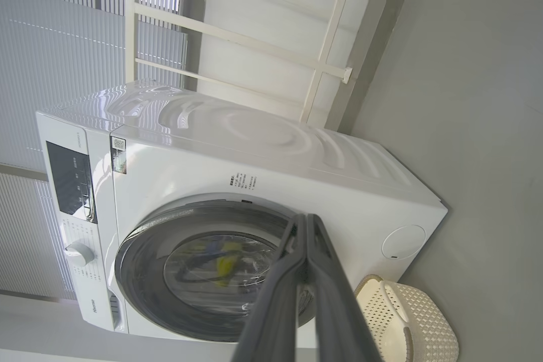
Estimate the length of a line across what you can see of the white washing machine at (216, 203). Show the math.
True size: about 79.4 cm
Edge pixels: (64, 242), (395, 159)
Size in pixels = sqrt((395 - 64)^2 + (242 - 159)^2) = 341 px
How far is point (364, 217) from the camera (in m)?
0.511
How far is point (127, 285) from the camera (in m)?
0.485
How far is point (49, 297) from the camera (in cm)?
160.0
